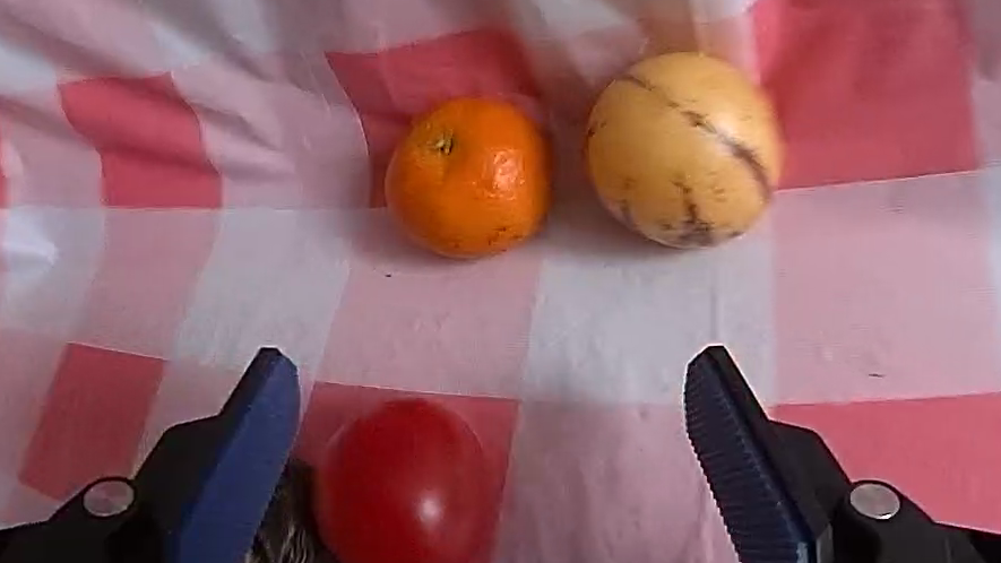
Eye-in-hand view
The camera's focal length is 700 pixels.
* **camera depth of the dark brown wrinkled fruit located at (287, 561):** 12.8 cm
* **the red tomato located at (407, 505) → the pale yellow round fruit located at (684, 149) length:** 8.9 cm
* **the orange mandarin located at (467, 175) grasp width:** 4.1 cm
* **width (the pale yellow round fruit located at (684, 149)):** 4.4 cm
